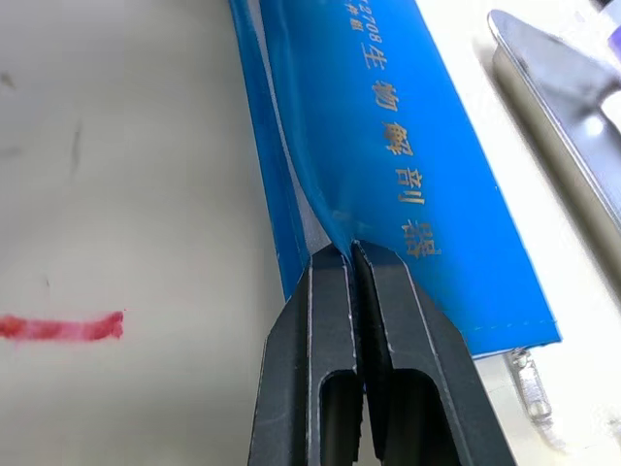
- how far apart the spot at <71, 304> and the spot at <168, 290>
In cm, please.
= 2.1
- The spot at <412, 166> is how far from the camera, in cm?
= 12.9
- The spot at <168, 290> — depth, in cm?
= 9.7
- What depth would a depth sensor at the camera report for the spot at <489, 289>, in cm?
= 11.9
